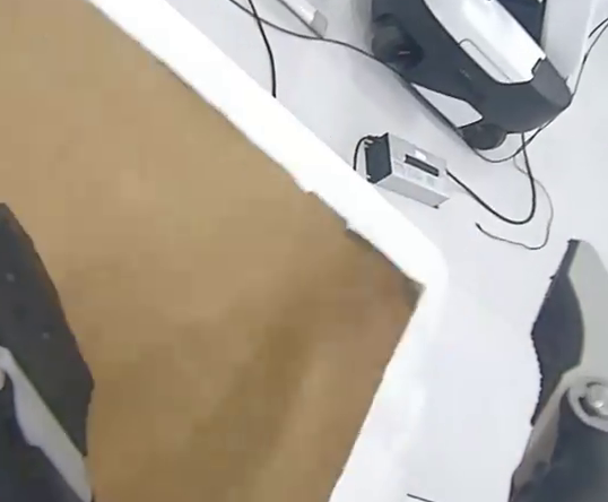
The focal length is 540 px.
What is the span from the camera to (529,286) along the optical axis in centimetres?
185.6

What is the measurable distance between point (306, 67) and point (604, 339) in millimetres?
1448

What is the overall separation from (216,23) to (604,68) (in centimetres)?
283.7

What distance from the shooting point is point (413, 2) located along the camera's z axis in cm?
146.3

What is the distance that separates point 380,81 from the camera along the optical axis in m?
1.644

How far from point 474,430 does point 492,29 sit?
1.100m

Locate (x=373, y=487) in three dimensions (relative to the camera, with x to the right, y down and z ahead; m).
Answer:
(0.053, 0.180, 0.421)

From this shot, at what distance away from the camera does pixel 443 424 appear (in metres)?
1.431

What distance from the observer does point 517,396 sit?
5.382 ft

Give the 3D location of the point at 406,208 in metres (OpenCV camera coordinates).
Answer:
(0.288, -0.120, 1.522)

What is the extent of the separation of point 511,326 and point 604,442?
5.762 ft

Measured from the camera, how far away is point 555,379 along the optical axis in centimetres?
10.1

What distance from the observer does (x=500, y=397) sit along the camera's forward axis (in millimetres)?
1595

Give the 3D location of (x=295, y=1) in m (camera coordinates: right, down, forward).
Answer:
(-0.023, -0.698, 1.467)

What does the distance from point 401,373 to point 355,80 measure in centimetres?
126.2

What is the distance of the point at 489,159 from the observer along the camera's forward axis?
1.930 metres

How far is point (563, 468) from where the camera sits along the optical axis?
8.0 cm

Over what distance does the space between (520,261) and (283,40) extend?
3.590ft
